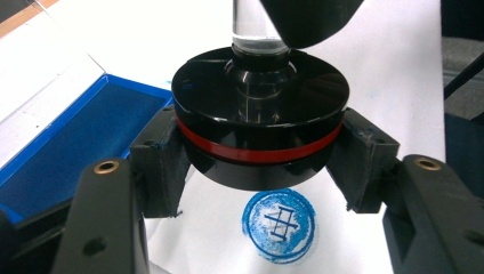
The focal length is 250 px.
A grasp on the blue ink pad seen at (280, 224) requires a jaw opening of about 44 millimeters.
